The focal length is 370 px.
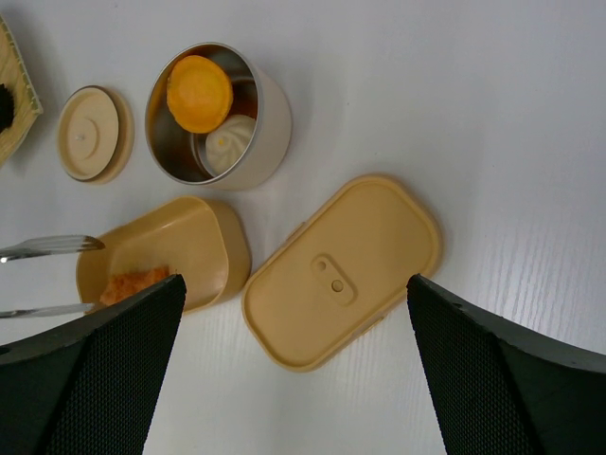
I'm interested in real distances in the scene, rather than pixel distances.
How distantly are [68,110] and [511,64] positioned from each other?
46.1 cm

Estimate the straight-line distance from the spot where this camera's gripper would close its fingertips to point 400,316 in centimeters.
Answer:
17.3

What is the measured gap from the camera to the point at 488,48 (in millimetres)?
271

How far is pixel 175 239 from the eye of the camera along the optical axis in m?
0.378

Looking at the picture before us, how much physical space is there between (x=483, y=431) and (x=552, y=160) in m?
0.231

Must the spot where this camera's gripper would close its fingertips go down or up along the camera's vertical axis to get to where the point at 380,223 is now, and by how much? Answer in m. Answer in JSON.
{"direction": "up", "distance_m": 0.026}

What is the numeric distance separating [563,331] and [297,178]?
23.0 centimetres

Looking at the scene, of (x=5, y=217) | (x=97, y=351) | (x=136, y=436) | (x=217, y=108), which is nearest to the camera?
(x=97, y=351)

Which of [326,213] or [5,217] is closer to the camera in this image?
[326,213]

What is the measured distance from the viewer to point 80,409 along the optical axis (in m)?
0.079

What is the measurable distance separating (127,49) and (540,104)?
1.361ft

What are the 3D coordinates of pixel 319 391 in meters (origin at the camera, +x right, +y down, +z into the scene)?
(0.014, 0.140, 0.320)

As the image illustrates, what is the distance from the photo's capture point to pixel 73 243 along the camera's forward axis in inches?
17.59

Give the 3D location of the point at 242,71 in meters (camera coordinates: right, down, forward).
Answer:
(-0.049, -0.130, 0.301)

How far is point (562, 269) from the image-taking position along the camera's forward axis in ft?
0.823

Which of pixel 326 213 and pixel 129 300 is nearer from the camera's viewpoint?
pixel 129 300

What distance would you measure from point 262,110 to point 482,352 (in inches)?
9.20

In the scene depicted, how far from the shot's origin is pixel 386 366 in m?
0.298

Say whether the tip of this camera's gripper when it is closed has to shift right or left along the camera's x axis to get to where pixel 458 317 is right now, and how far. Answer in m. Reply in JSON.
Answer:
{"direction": "right", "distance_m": 0.047}

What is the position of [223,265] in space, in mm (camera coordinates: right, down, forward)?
(-75, 33, 354)

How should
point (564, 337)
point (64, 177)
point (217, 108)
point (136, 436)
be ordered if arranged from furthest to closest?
point (64, 177), point (217, 108), point (564, 337), point (136, 436)

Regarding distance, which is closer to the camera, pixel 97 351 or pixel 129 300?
pixel 97 351

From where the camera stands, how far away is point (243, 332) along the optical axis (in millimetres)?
352

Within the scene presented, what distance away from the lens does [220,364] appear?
36.2 centimetres

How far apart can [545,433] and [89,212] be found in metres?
0.478

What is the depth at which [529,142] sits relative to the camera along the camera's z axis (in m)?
0.259

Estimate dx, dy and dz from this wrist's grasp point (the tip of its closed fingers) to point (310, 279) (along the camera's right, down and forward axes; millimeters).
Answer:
(10, 21, 169)
